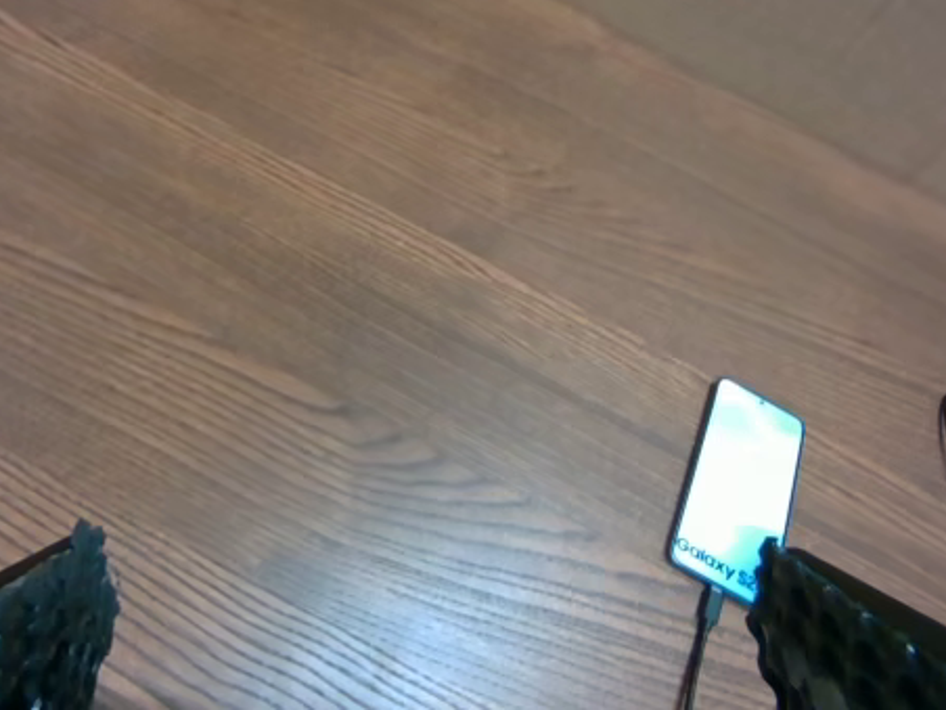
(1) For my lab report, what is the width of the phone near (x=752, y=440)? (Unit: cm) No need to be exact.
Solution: My estimate is 8 cm.
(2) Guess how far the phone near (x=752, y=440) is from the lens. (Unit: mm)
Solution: Somewhere near 499 mm.
